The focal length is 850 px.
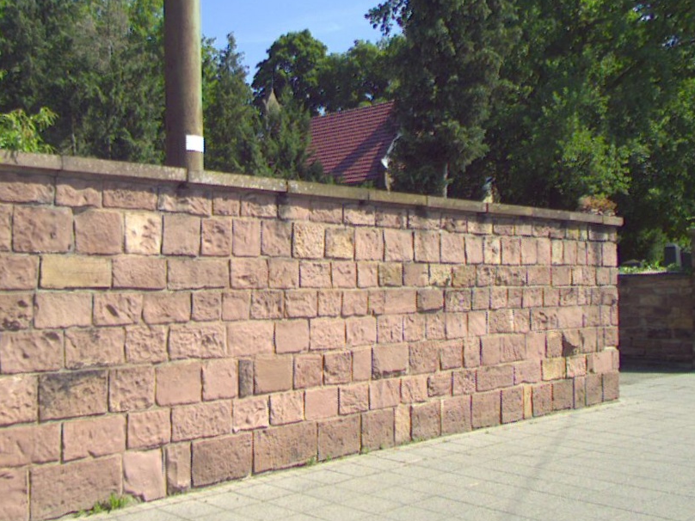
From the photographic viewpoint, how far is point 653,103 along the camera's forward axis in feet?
98.2

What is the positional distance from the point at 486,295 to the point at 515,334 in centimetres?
60

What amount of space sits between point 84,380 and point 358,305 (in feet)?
8.11

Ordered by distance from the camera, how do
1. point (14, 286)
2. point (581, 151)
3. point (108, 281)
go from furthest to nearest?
point (581, 151) > point (108, 281) > point (14, 286)

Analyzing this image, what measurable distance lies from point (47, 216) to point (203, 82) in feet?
9.26

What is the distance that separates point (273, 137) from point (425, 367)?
2357cm

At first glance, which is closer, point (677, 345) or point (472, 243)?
point (472, 243)

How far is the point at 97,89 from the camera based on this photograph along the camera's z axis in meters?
23.5

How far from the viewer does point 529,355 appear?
8.51 m

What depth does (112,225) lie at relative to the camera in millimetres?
4802

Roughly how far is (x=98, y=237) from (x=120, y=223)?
0.18m

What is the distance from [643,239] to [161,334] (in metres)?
35.2

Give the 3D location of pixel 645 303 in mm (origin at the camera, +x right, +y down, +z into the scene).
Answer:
(4702, 673, 14938)

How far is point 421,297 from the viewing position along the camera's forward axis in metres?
7.16

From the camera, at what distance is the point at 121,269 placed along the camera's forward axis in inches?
190

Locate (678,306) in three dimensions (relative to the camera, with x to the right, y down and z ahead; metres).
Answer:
(5.09, 0.71, 14.63)

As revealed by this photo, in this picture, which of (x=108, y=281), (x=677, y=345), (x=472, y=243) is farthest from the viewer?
(x=677, y=345)

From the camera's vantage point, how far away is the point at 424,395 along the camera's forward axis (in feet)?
23.5

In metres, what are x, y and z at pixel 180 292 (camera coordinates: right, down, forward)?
(-1.03, 0.19, 5.16)

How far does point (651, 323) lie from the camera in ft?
48.9

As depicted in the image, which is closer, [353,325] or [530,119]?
[353,325]

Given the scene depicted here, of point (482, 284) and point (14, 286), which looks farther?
point (482, 284)

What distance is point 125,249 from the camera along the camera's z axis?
4.89 metres
